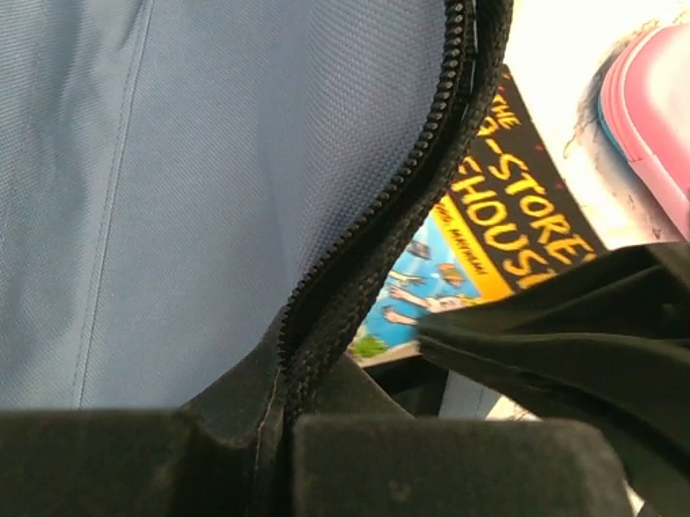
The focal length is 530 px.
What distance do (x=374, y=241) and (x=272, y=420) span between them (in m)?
0.037

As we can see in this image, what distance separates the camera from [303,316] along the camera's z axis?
3.83 inches

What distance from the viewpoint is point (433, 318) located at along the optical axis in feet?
0.613

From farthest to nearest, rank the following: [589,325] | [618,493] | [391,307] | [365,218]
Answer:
[391,307], [589,325], [365,218], [618,493]

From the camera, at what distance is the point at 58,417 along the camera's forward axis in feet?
0.111

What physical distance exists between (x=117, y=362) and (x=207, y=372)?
1.66 inches

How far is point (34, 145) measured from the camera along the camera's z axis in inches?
9.14

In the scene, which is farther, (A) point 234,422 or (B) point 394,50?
(B) point 394,50

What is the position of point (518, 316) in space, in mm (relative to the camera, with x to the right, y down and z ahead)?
(54, 18, 168)

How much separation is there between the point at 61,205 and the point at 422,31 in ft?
0.690

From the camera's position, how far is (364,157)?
99mm

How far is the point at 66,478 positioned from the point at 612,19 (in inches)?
16.94

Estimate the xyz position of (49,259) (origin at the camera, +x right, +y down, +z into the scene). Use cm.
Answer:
(-13.6, 0.0, 23.8)

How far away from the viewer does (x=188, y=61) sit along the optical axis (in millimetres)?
252

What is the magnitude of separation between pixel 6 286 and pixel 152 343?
0.067 metres

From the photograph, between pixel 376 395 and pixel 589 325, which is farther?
pixel 589 325

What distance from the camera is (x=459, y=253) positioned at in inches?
8.28

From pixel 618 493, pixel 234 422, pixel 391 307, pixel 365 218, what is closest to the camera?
pixel 618 493

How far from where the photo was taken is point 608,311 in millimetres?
148

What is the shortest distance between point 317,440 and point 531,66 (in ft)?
1.180

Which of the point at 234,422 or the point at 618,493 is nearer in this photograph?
the point at 618,493

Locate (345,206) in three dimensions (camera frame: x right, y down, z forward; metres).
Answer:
(0.000, -0.010, 0.099)

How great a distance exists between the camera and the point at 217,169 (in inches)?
9.79
